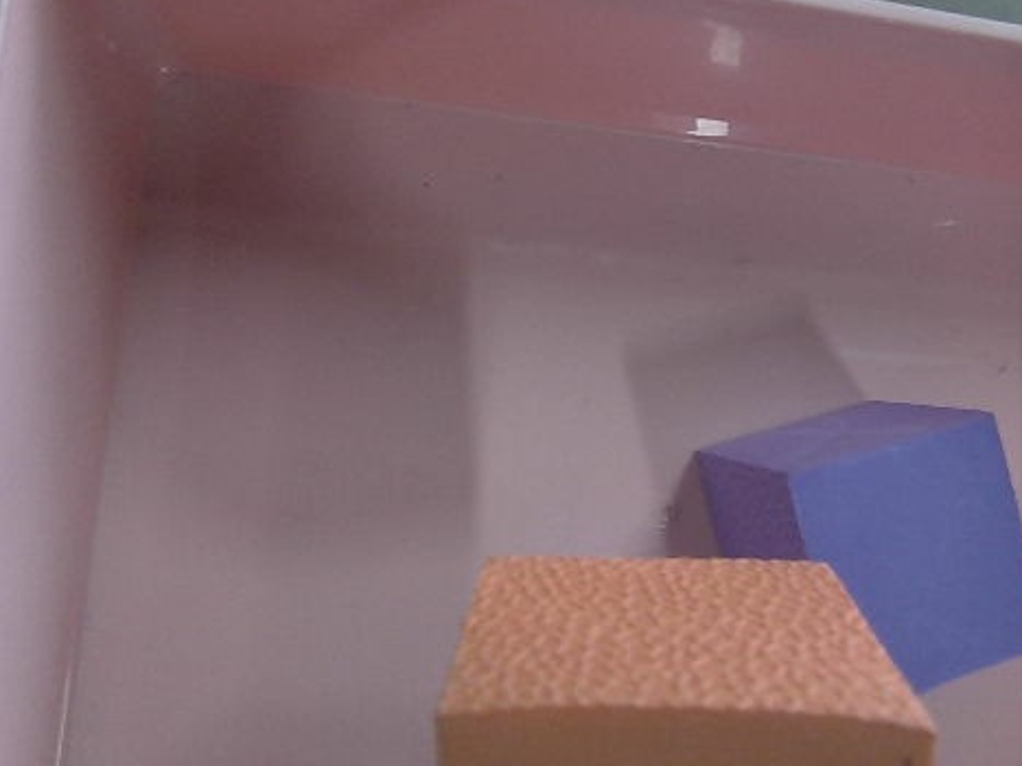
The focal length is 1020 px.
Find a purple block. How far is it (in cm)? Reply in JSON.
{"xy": [893, 493], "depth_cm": 25.1}
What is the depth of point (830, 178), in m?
0.33
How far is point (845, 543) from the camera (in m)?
0.25
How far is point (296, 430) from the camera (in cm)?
27.4
